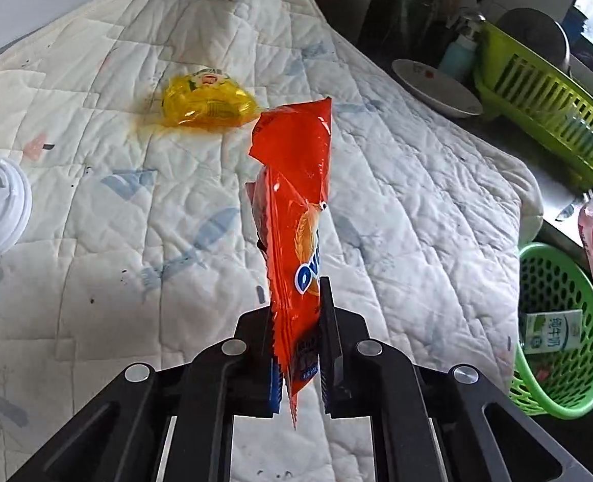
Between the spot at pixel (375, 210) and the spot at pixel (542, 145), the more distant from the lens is the spot at pixel (542, 145).
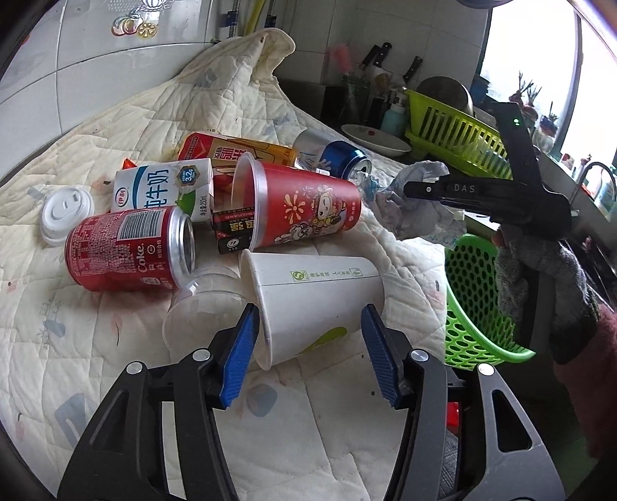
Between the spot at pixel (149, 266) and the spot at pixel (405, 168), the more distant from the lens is the spot at pixel (405, 168).
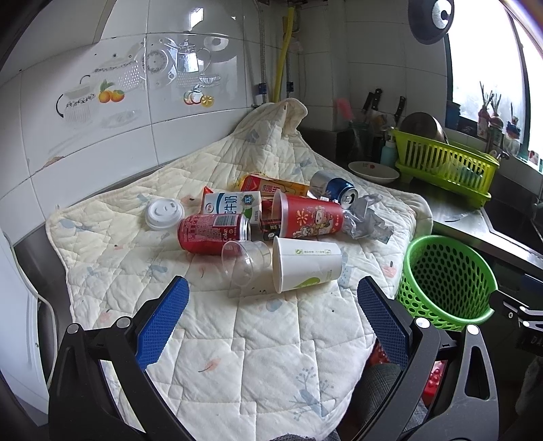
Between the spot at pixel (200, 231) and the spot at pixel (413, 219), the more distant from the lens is the spot at pixel (413, 219).
